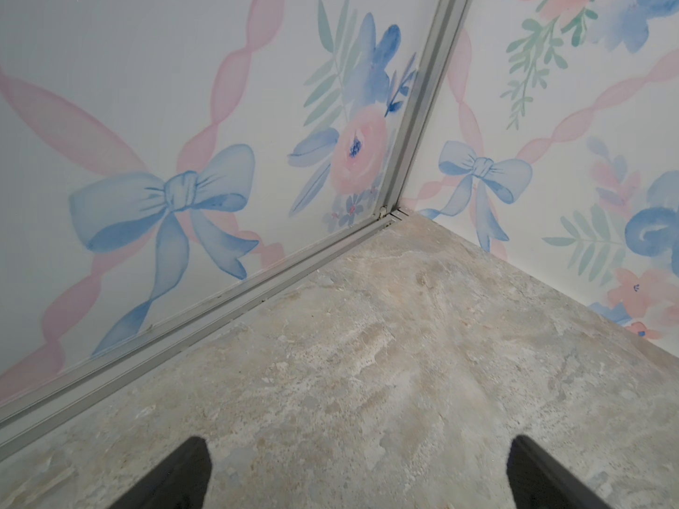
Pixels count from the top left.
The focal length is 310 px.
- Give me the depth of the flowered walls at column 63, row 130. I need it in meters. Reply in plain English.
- The range from the camera to the flowered walls at column 63, row 130 is 0.182 m.
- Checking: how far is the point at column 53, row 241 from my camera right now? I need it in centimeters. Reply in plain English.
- The range from the camera to the point at column 53, row 241 is 20.0 cm.
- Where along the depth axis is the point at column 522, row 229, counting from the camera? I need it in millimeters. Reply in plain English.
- From the viewpoint of this photo, the point at column 522, row 229 is 483 mm away.
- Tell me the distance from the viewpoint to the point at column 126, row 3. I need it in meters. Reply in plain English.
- Measured from the camera, the point at column 126, row 3 is 0.181 m away.
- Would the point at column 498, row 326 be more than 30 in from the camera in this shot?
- no
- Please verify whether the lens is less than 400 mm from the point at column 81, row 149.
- yes
